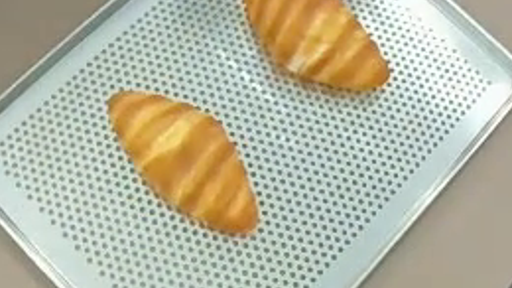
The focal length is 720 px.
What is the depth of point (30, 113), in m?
0.559
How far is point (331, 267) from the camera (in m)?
0.549
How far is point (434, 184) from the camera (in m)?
0.579
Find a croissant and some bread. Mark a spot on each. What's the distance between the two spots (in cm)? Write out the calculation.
Croissant: at (308, 30), depth ≈ 56.1 cm
Bread: at (178, 144), depth ≈ 51.5 cm
Gap across the image ≈ 13.1 cm
Depth gap = 56.1 − 51.5 = 4.6 cm
Total distance = √(gap across the image² + depth gap²) = √(13.1² + 4.6²) = 13.9 cm
